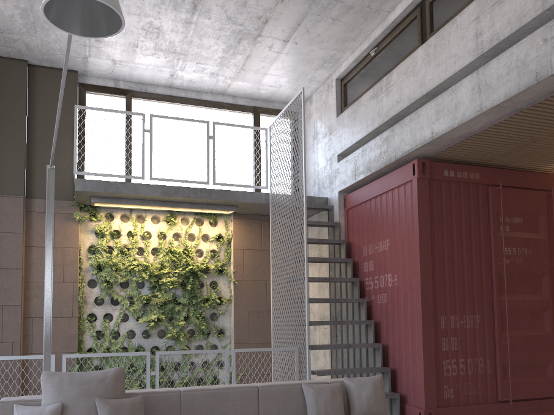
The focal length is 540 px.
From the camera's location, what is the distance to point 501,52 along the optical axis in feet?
17.3

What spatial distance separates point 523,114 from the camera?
5.26 m

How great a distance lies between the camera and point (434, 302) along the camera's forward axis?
6092mm

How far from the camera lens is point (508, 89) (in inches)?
193

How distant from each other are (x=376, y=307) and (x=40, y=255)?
4.77m

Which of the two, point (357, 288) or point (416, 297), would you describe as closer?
point (416, 297)

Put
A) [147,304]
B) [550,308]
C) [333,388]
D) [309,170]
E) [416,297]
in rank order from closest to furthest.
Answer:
1. [333,388]
2. [416,297]
3. [550,308]
4. [147,304]
5. [309,170]

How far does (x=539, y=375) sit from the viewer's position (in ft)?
20.9

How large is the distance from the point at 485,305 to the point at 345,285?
1995 mm

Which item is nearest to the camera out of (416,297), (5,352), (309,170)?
(416,297)

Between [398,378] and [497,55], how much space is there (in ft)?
12.2

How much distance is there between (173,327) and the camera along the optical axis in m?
8.12

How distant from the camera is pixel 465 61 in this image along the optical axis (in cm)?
552

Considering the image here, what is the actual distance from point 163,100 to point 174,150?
808 mm

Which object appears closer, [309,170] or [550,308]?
[550,308]

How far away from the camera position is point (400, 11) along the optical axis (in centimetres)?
682

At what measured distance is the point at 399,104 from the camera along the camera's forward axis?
6645mm

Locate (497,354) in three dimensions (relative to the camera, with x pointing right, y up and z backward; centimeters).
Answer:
(266, -175, -621)

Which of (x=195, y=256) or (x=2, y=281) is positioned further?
(x=195, y=256)

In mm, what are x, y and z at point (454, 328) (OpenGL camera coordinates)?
(2080, -1410, -6113)

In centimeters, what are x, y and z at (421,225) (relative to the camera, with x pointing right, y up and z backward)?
(167, -21, -622)

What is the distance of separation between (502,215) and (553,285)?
1.25 metres

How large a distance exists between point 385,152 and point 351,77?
69.4 inches
